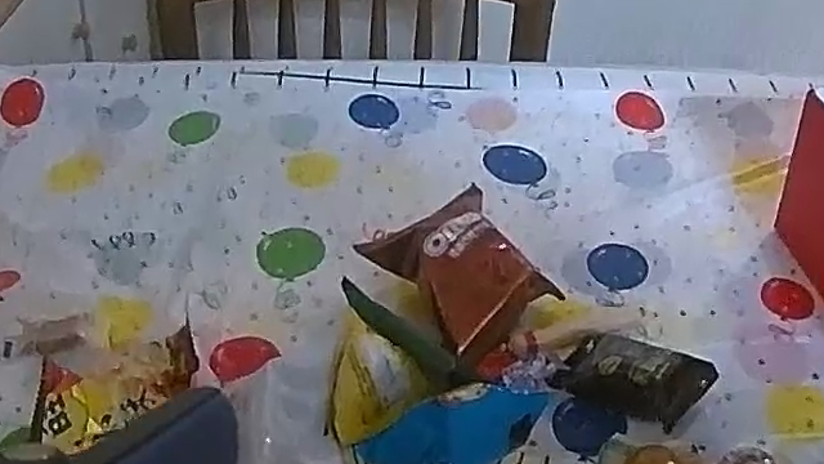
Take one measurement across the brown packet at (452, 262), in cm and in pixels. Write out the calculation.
Physical size ≈ 7.7 cm
Edge pixels: (419, 221), (510, 334)
Apparent size = √((510 - 419)² + (334 - 221)²) = 145 px
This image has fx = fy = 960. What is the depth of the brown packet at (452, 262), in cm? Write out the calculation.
Distance from the camera = focal length · physical size / apparent size = 960 · 7.7 / 145 = 51.0 cm
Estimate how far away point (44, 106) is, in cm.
66.2
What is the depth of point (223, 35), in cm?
102.4
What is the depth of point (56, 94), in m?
0.675
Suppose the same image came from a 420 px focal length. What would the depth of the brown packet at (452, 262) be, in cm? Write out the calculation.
Distance from the camera = focal length · physical size / apparent size = 420 · 7.7 / 145 = 22.3 cm
